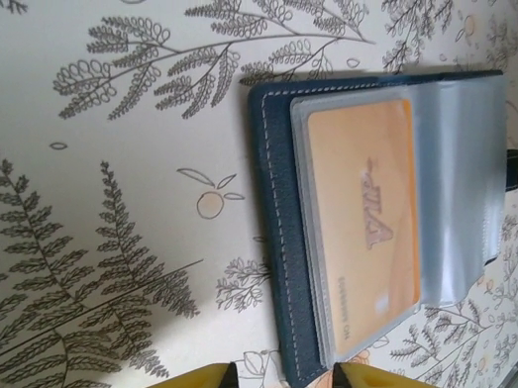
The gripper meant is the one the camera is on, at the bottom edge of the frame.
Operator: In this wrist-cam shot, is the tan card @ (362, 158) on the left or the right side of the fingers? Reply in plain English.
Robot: Easy: right.
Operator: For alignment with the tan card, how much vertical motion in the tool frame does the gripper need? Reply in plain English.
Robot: You need 38 mm up.
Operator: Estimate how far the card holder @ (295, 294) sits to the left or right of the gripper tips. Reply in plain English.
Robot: From here, 3 mm right.
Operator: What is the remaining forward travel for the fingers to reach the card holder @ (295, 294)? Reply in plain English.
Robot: Approx. 36 mm.
